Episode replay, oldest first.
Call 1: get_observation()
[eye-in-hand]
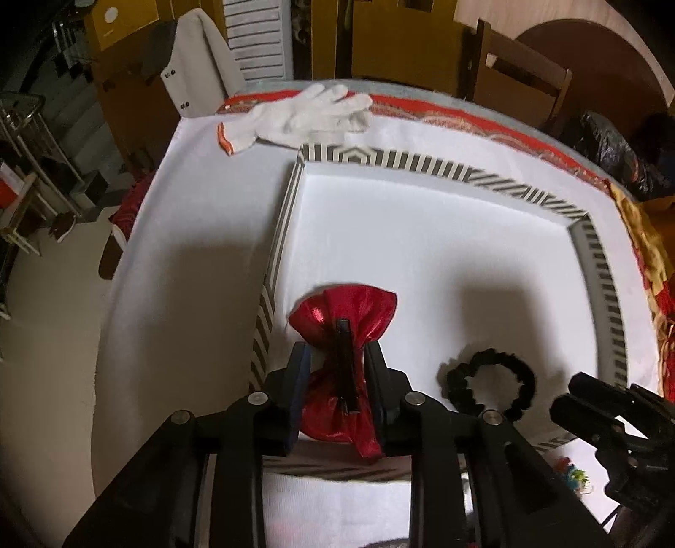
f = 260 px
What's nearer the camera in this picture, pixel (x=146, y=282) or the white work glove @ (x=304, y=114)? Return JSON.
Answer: {"value": "pixel (x=146, y=282)"}
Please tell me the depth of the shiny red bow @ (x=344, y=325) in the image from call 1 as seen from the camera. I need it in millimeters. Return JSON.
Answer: {"value_mm": 148}
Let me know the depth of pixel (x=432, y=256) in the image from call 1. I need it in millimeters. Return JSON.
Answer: {"value_mm": 191}
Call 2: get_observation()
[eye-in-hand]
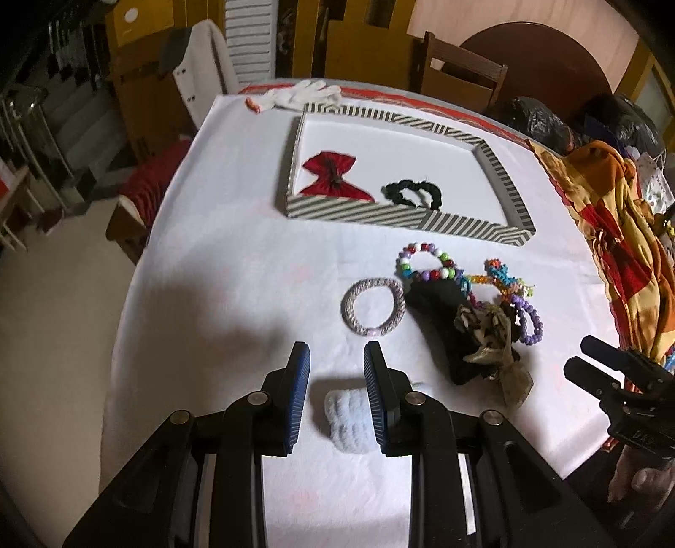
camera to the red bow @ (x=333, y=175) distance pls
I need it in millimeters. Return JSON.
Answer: {"value_mm": 283}
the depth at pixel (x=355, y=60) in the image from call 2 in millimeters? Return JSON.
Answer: {"value_mm": 707}
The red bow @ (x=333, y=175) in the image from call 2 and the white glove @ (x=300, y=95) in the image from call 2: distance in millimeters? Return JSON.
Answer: {"value_mm": 276}
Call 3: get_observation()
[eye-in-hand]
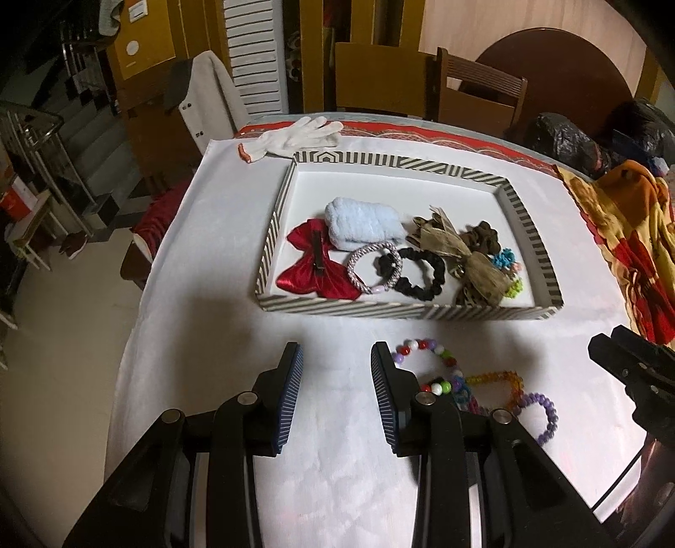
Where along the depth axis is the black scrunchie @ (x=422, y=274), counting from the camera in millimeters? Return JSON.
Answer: {"value_mm": 267}
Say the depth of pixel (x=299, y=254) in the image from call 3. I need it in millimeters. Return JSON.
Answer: {"value_mm": 277}
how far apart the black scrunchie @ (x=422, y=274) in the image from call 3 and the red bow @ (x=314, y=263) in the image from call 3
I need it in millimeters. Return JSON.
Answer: {"value_mm": 114}
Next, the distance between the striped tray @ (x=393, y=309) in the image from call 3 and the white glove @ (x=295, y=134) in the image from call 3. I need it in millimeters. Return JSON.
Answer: {"value_mm": 364}
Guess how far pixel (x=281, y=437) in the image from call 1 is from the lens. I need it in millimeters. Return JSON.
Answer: {"value_mm": 67}
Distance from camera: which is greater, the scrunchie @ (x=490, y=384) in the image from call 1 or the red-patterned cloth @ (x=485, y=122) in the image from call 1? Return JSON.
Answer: {"value": "red-patterned cloth"}
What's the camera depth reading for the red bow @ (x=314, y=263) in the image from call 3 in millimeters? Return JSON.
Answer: {"value_mm": 251}
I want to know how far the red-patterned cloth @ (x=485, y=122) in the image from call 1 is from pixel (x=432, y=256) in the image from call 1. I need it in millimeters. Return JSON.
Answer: {"value_mm": 304}
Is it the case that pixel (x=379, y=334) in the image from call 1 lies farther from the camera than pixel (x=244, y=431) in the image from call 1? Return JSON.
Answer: {"value": true}
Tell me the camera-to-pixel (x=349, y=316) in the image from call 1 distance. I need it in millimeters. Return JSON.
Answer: {"value_mm": 153}
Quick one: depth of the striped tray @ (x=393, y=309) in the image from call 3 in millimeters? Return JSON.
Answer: {"value_mm": 219}
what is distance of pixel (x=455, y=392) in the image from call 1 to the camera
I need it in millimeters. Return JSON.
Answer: {"value_mm": 144}
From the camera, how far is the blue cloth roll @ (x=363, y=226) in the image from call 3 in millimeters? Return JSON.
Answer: {"value_mm": 255}
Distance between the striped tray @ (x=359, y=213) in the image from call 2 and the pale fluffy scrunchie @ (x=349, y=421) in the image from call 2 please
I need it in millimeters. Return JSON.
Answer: {"value_mm": 197}
